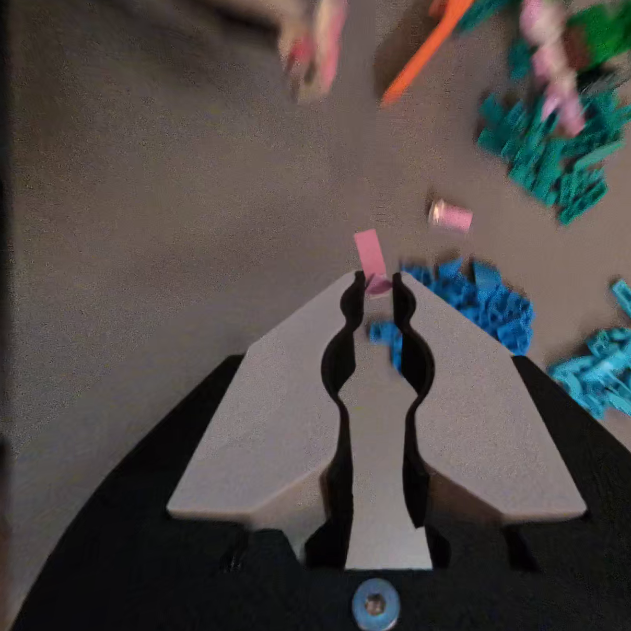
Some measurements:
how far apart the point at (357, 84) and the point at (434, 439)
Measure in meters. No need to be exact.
0.20 meters
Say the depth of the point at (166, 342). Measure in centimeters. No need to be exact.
24 centimeters
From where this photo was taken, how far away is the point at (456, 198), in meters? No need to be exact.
0.23 meters
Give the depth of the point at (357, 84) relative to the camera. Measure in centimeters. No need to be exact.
22 centimeters
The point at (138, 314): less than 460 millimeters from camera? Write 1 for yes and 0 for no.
1
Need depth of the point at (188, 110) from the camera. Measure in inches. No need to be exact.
9 inches
